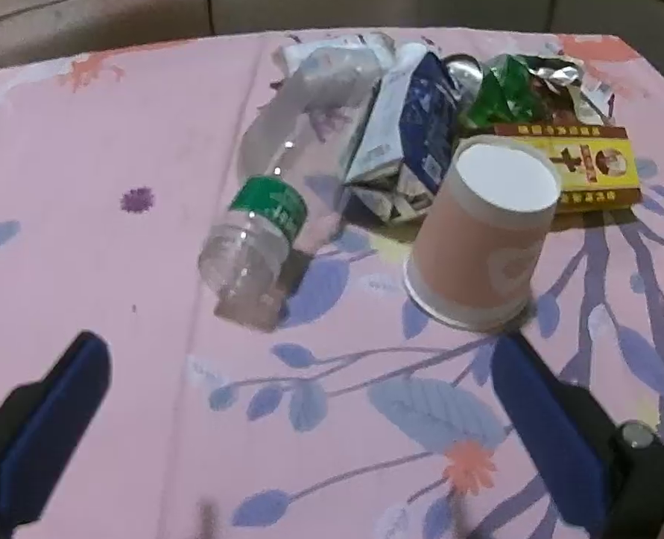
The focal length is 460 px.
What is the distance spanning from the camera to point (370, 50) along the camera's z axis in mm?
356

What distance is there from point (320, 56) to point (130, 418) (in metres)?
0.300

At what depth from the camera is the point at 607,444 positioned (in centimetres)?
7.1

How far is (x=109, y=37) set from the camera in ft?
1.829

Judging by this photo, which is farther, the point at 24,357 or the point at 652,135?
the point at 652,135

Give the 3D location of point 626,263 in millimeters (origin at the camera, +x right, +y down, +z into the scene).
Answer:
(201, 2, 268)

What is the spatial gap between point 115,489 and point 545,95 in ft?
1.223

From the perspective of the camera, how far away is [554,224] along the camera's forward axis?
11.39 inches

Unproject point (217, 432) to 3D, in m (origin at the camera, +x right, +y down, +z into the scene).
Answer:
(-0.052, 0.078, 0.203)

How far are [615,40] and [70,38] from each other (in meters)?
0.807

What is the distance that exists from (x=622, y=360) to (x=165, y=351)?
0.837 ft

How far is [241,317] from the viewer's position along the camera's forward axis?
0.242 meters

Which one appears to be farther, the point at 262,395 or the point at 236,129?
the point at 236,129

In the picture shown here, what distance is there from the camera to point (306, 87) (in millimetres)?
342

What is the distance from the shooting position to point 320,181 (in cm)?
30.6

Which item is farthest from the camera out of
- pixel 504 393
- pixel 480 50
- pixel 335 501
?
pixel 480 50

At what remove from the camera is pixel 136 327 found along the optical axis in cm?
23.4

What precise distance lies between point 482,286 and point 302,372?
0.097 metres

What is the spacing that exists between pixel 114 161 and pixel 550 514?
368 millimetres

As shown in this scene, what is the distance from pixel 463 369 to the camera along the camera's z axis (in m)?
0.227

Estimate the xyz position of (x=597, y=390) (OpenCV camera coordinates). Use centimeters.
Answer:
(14.5, 7.0, 21.6)

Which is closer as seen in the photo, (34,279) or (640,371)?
(640,371)

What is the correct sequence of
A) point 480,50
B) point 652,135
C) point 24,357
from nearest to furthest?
1. point 24,357
2. point 652,135
3. point 480,50
